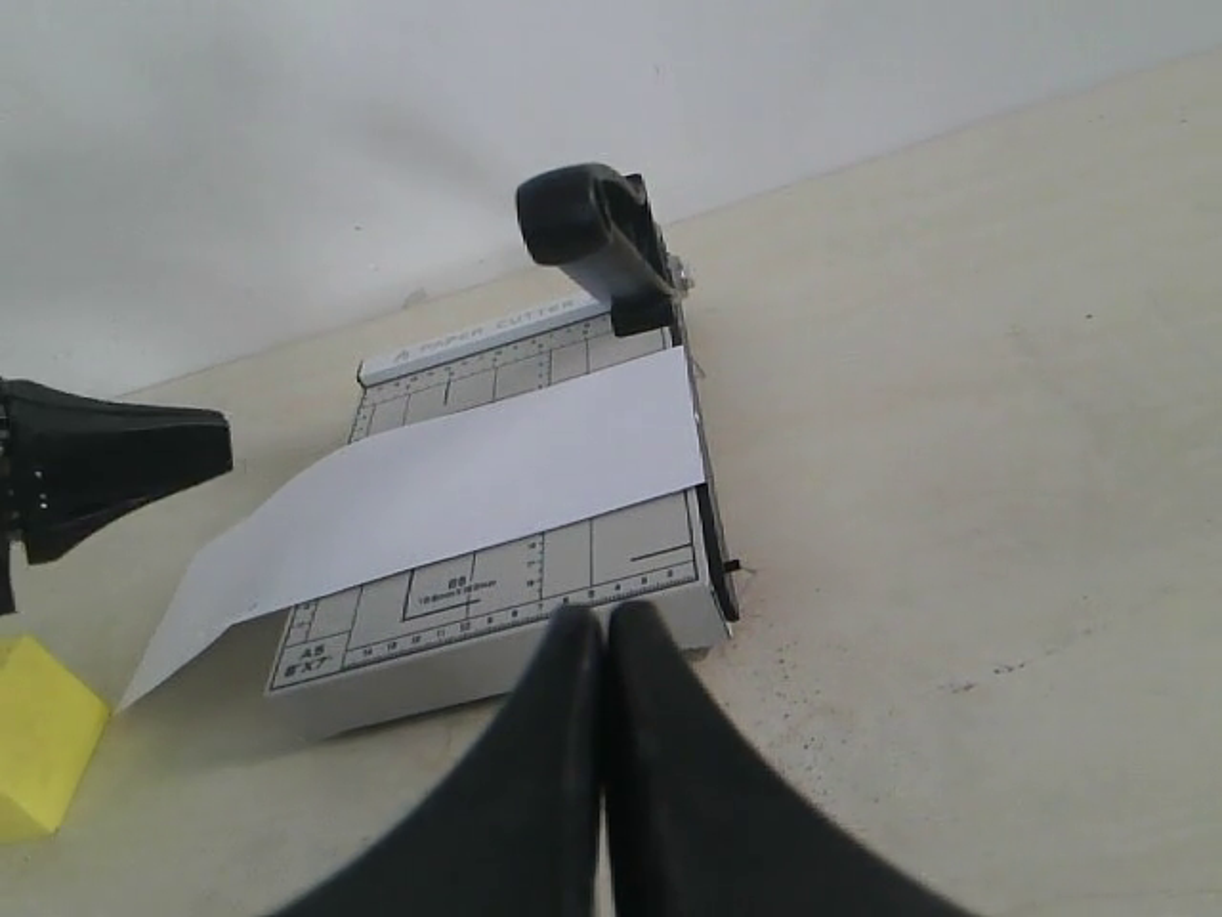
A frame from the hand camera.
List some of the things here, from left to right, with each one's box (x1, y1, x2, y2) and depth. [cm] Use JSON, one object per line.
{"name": "white paper sheet", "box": [120, 348, 705, 709], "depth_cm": 42.7}
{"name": "gray paper cutter", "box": [265, 294, 737, 737], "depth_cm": 35.0}

